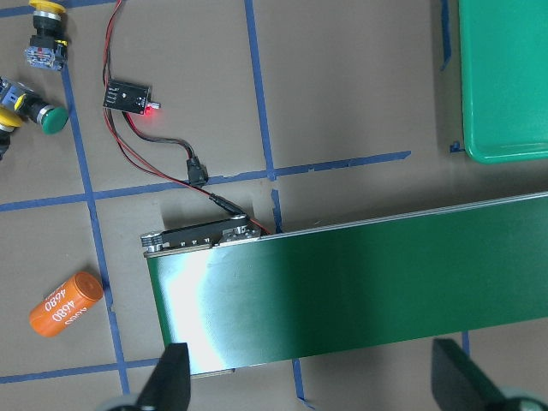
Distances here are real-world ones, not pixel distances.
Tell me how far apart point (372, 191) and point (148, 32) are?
0.349 m

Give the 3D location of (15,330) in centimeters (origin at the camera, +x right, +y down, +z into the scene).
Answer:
(-36.0, 17.0, 54.6)

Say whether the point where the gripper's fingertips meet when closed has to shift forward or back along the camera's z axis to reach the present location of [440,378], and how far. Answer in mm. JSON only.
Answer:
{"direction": "back", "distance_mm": 23}

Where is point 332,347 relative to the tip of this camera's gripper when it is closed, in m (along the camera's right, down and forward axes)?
(0.055, 0.111, 0.316)

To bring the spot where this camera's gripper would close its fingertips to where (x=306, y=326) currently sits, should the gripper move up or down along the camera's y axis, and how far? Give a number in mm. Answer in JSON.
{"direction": "down", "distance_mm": 85}

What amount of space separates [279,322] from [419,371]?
237 millimetres

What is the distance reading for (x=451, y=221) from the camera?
1.515 ft

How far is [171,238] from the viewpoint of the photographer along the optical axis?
0.464m

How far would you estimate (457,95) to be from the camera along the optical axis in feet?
1.681

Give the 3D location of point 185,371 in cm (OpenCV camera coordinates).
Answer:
(-3.2, 5.8, 14.1)

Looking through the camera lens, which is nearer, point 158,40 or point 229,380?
point 158,40

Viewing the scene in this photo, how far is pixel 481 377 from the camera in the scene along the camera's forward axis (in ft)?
0.381

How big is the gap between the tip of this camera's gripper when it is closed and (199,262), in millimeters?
317

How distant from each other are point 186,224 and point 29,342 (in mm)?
277

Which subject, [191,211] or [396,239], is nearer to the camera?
[396,239]

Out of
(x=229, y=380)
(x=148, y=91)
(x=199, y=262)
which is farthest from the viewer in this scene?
(x=229, y=380)

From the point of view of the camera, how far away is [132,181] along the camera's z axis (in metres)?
0.519

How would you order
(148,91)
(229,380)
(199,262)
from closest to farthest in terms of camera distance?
(199,262)
(148,91)
(229,380)

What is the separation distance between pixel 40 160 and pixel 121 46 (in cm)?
18.0

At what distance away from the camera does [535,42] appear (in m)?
0.504

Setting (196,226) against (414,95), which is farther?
(414,95)

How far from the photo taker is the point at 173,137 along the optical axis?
513 millimetres

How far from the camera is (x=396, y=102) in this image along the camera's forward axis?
51.2 centimetres

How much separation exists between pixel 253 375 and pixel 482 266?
0.333 m

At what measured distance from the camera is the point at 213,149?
51.5 cm

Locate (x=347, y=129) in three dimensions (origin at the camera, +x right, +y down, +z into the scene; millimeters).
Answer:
(92, -101, 515)

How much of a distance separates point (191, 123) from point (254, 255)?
7.50 inches
